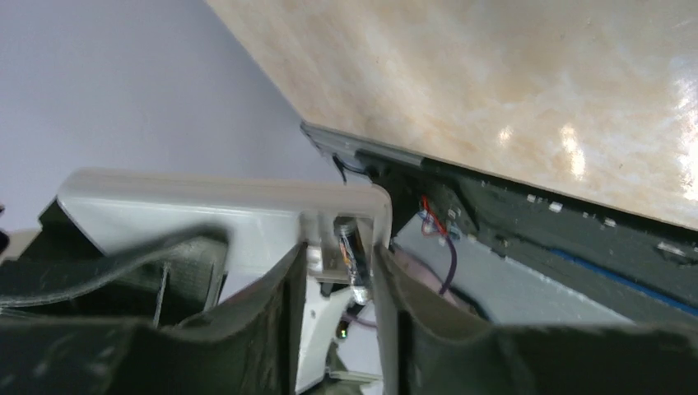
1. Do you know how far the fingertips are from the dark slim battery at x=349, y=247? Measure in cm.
Approximately 1.0 cm.
